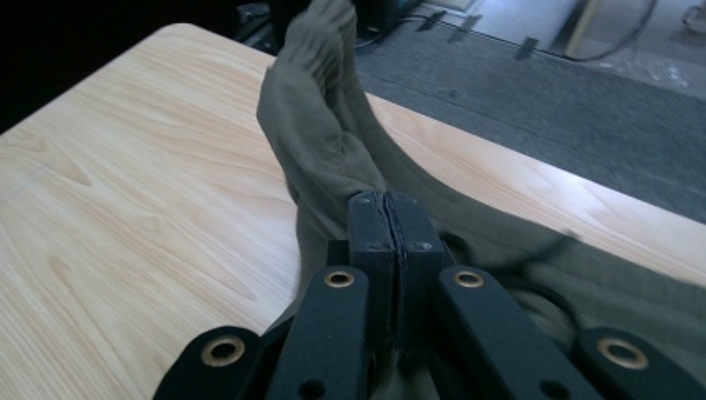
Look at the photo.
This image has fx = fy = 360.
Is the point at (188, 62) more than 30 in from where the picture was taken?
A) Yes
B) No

B)

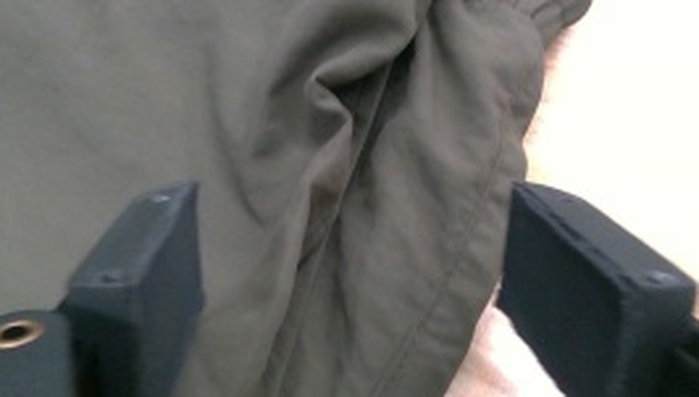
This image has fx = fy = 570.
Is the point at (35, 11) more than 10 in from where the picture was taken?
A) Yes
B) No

B)

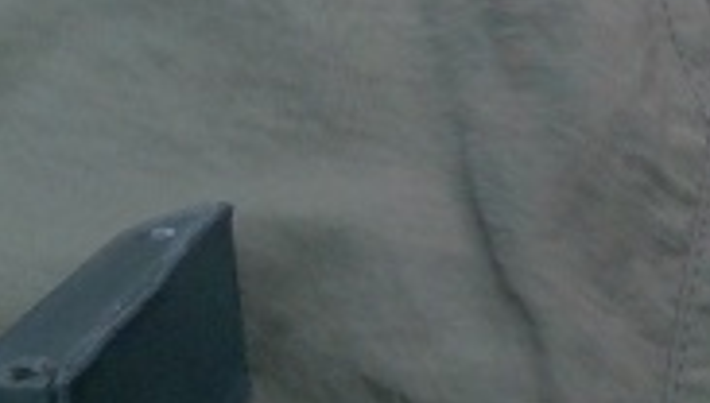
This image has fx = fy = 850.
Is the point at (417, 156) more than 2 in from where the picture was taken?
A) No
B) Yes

B)

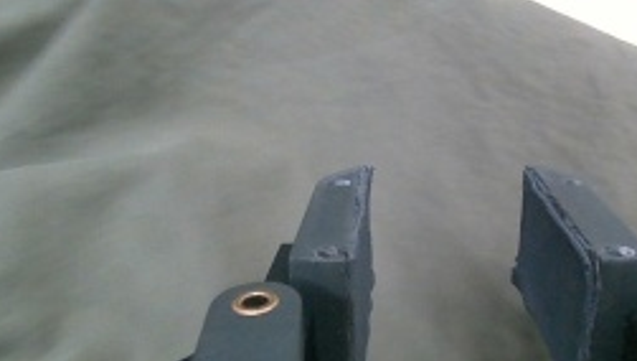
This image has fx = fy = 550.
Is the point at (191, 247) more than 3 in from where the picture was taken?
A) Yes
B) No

A)

